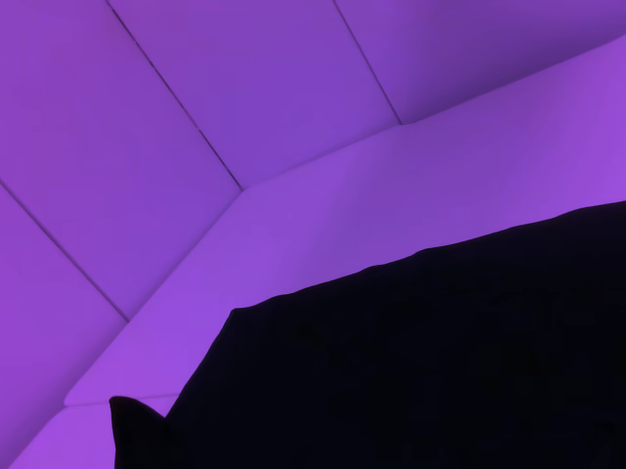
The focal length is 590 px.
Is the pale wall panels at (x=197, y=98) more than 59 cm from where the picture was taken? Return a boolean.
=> true
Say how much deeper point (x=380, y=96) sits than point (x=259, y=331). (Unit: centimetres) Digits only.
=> 29.1
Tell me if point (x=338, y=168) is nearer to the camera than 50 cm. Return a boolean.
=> false
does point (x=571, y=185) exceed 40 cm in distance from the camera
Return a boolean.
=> true
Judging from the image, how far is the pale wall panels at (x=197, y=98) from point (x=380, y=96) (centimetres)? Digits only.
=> 34.7
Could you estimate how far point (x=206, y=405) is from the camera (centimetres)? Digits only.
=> 61.3
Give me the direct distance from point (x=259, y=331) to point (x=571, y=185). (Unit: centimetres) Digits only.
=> 36.6
